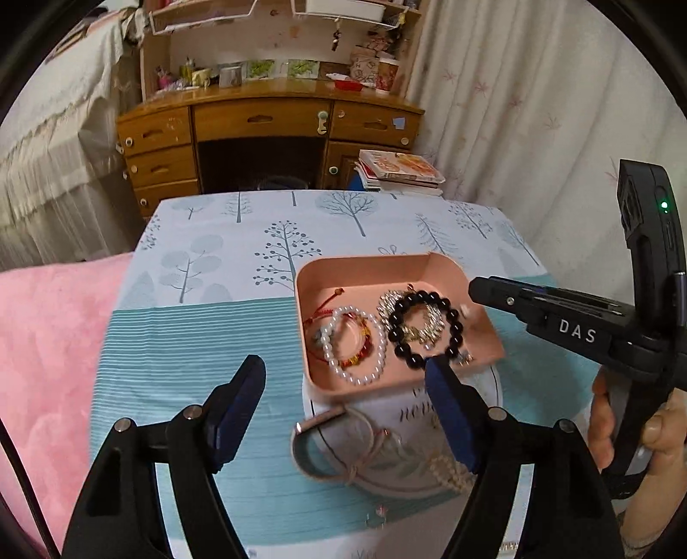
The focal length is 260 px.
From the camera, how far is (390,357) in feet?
0.793

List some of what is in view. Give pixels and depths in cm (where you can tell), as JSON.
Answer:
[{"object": "silver necklace", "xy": [389, 301]}, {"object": "pearl bracelet", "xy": [344, 374]}, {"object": "grey bangle", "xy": [301, 452]}, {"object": "black bead bracelet", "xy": [456, 330]}, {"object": "white plate", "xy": [498, 389], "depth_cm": 23.3}, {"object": "pink tray", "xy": [365, 391], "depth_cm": 18.2}]

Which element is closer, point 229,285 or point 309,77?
point 229,285

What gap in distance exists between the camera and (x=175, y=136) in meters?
0.695

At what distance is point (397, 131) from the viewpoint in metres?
0.854

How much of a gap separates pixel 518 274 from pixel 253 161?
1230 millimetres

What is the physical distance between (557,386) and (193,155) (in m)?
1.184

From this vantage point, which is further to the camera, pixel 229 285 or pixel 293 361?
pixel 229 285

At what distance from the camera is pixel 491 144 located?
1.863 ft

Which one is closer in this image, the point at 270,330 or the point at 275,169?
the point at 270,330

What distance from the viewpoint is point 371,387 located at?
178mm

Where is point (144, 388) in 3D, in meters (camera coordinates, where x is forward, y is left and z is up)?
(0.182, 0.183, -0.090)

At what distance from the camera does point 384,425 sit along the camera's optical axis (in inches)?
7.98

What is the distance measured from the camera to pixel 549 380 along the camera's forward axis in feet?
0.802

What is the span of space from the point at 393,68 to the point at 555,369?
1.157 metres

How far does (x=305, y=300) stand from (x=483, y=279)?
0.527ft

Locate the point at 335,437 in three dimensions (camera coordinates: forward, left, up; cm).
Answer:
(19.1, 0.5, -11.8)

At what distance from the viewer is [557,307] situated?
9.0 cm
